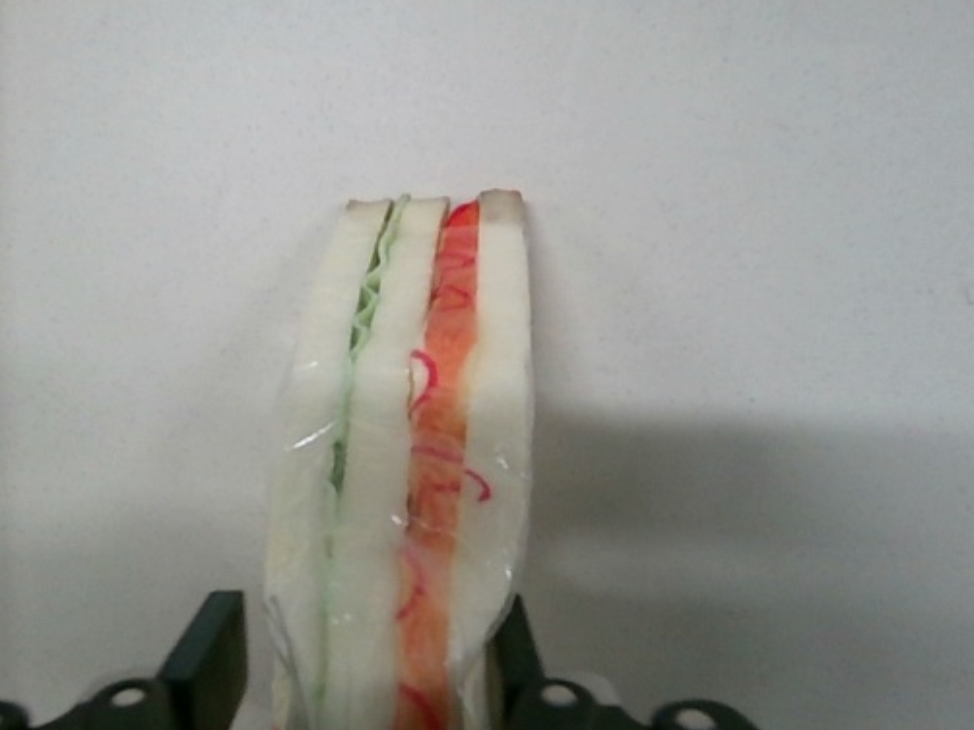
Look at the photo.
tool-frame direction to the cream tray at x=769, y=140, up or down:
Up.
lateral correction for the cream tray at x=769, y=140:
Right.
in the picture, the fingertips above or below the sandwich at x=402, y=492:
Below.
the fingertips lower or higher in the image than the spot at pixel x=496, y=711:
Higher.
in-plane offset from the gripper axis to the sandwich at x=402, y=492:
0.8 cm to the right and 3.7 cm up.
